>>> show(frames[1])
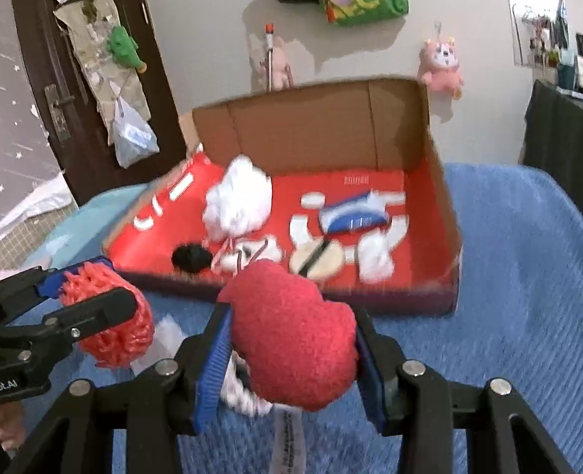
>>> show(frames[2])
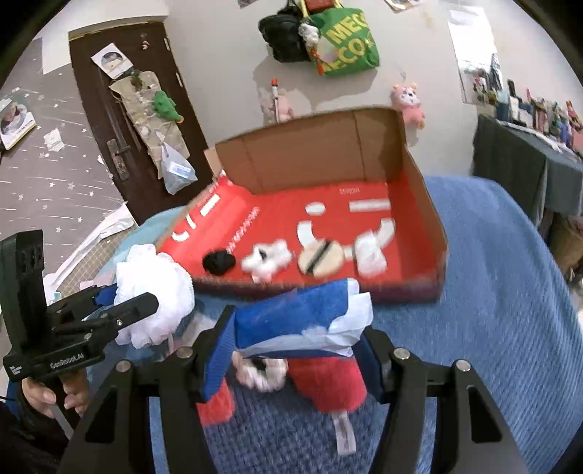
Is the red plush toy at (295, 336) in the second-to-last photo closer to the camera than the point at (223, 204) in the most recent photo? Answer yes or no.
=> yes
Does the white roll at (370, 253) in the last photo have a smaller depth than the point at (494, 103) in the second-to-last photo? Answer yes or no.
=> yes
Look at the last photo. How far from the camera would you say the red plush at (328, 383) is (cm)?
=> 13.3 centimetres
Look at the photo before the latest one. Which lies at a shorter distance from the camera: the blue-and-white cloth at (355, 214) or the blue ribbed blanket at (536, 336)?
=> the blue ribbed blanket
